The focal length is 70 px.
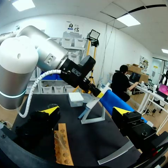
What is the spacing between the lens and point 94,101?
305 millimetres

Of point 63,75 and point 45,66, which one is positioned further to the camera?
point 63,75

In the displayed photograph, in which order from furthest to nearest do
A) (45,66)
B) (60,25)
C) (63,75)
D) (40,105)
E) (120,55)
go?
(120,55) → (60,25) → (40,105) → (63,75) → (45,66)

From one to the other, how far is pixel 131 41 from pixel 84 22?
2352 mm

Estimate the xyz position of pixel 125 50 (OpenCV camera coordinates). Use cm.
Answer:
(182.3, -145.9, 262.0)

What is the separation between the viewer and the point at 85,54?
1.732 m

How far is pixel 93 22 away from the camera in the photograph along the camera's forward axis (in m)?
1.879

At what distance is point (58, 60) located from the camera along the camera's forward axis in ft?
0.597

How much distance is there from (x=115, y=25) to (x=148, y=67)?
3.622 metres

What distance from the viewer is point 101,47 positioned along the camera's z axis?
2.299 meters

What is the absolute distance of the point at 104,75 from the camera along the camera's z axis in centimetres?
273.2

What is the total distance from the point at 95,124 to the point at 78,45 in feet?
5.662

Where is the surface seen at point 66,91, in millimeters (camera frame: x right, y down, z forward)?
(-506, 215, 2070)

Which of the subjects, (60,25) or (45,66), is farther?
(60,25)

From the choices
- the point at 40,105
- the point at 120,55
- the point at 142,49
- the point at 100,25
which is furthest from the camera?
the point at 142,49

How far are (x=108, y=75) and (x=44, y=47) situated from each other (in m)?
2.860

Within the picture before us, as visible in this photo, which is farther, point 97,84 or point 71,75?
point 97,84

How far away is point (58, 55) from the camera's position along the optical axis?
7.16 inches

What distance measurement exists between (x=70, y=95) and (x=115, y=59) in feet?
8.664

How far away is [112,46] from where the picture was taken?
2.395m

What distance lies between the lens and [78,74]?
0.725 feet

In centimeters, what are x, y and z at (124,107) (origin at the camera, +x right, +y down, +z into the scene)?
(12.4, 7.4, 19.7)

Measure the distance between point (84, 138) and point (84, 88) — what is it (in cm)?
29.0
